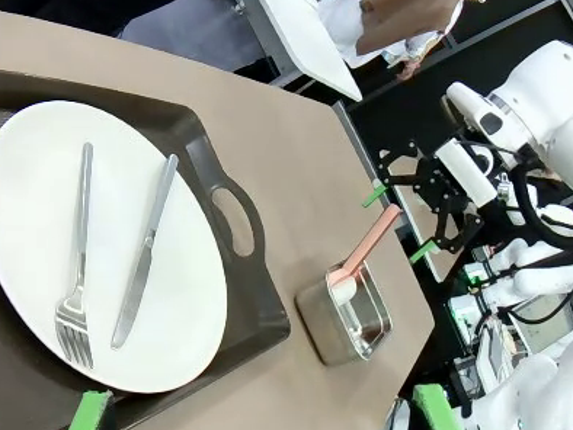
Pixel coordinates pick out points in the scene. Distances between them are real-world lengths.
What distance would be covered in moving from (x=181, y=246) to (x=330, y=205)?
48.9cm

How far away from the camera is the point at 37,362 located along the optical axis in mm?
315

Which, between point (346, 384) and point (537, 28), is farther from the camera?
point (537, 28)

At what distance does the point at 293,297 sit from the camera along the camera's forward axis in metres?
0.664

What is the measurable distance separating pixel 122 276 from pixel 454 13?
1.969 m

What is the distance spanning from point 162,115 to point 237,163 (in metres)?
0.165

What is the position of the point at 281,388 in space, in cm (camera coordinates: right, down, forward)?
(-0.4, 18.7, 54.9)

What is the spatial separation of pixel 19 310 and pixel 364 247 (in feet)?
1.537

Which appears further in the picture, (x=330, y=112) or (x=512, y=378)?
(x=330, y=112)

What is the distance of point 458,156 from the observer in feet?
1.754

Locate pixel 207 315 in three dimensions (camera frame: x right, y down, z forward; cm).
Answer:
(-7.1, 9.1, 46.5)

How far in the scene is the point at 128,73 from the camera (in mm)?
572

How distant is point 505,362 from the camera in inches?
102.95

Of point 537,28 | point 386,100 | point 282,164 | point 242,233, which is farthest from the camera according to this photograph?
point 386,100

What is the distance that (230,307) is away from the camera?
1.739ft

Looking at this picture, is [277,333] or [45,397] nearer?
[45,397]

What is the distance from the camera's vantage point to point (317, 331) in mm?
645

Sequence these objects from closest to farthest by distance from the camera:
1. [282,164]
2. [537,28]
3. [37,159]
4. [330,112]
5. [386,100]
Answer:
[37,159], [282,164], [330,112], [537,28], [386,100]

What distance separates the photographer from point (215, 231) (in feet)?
1.876

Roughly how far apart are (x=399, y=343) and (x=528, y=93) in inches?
21.15

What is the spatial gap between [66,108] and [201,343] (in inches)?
9.21

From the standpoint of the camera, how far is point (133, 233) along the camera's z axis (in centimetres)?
44.2

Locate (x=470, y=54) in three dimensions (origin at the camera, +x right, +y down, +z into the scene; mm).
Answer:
(1620, -1426, 4333)
